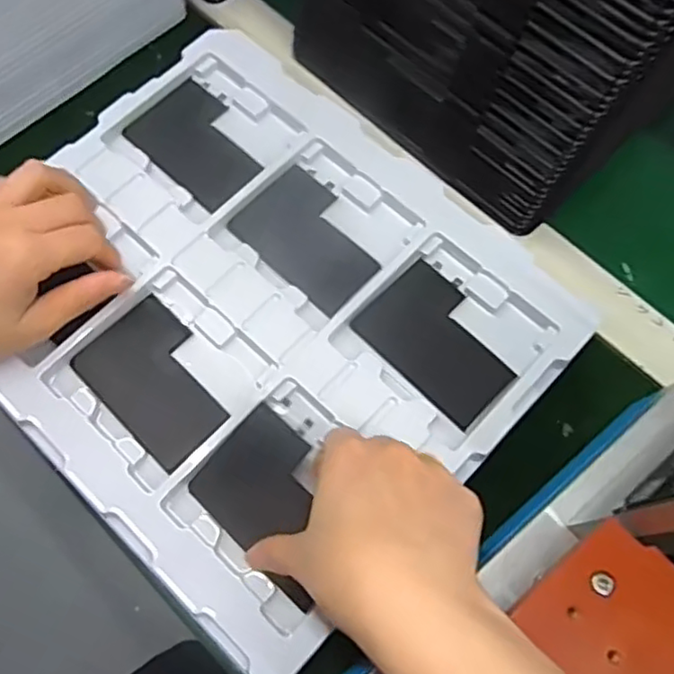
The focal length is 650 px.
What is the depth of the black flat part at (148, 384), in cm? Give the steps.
Edges: (107, 328), (207, 438)
Real size ≈ 8.5 cm
Size in pixels = √((207 - 107)² + (438 - 328)²) = 149 px
Depth = focal length × real size / size in pixels = 650 × 8.5 / 149 = 37.1 cm
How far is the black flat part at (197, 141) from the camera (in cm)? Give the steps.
Edges: (156, 102), (242, 187)
Real size ≈ 7.8 cm
Size in pixels = √((242 - 156)² + (187 - 102)²) = 121 px
Depth = focal length × real size / size in pixels = 650 × 7.8 / 121 = 41.9 cm
